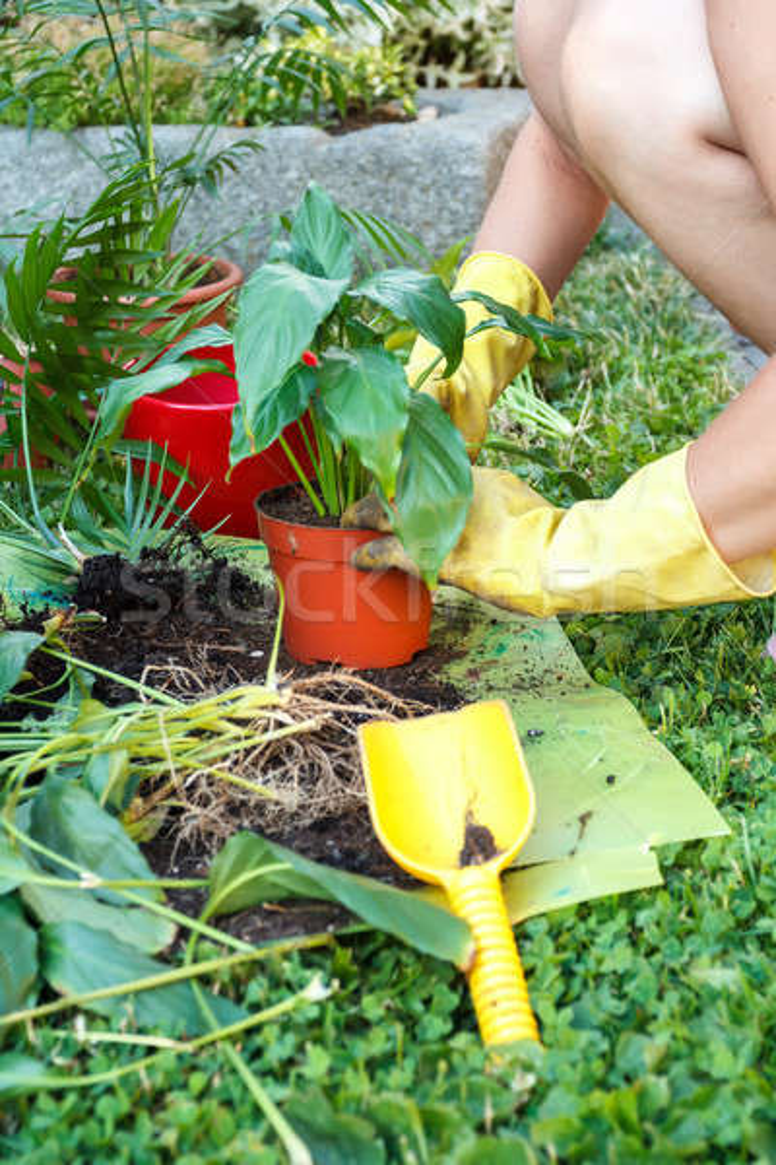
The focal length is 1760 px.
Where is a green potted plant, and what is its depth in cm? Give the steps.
Position in the image: (352, 433)
Edges: (321, 189), (367, 666)
Size in the image = sqrt((367 - 321)^2 + (666 - 189)^2) = 479 px
Real size: about 32.3 cm
Distance from the camera = focal length * real size / size in the image = 1760 * 32.3 / 479 = 118.7 cm
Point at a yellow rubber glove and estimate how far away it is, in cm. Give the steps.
Position in the image: (485, 346)
Edges: (454, 424), (515, 259)
Size in the image = sqrt((515 - 454)^2 + (424 - 259)^2) = 176 px
Real size: about 14.1 cm
Distance from the camera = focal length * real size / size in the image = 1760 * 14.1 / 176 = 141.0 cm
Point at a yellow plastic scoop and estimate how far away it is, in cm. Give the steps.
Position in the image: (460, 833)
Edges: (429, 717), (515, 1039)
Size in the image = sqrt((515 - 429)^2 + (1039 - 717)^2) = 333 px
Real size: about 21.7 cm
Distance from the camera = focal length * real size / size in the image = 1760 * 21.7 / 333 = 114.7 cm
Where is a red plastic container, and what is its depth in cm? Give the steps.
Position in the image: (210, 447)
Edges: (173, 389), (257, 534)
Size in the image = sqrt((257 - 173)^2 + (534 - 389)^2) = 168 px
Real size: about 14.3 cm
Distance from the camera = focal length * real size / size in the image = 1760 * 14.3 / 168 = 149.8 cm
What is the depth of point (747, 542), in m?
1.204
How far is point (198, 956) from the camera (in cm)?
107.6
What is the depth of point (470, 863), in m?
1.106
